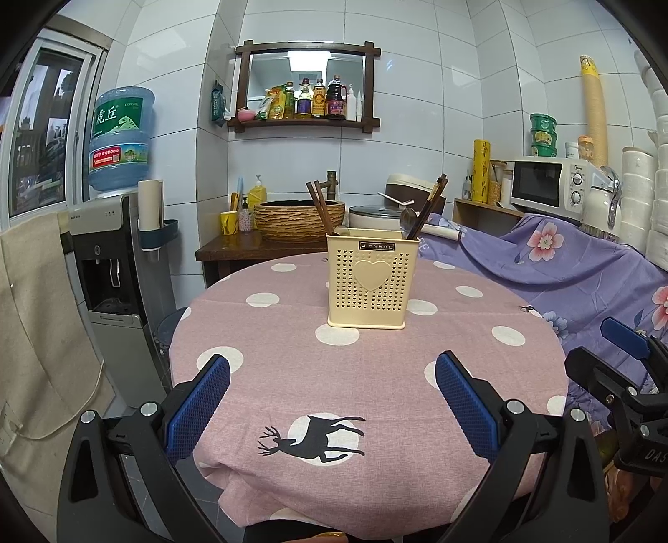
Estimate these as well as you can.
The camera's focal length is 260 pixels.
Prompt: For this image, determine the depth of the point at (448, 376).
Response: approximately 96 mm

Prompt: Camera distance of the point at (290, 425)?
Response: approximately 241 mm

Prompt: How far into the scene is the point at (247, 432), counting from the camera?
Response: approximately 227 mm

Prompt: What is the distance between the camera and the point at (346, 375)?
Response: approximately 323 mm

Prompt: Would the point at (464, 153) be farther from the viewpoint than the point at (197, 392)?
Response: yes

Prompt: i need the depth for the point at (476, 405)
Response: approximately 69 mm

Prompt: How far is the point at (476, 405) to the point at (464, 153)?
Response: approximately 1632 mm

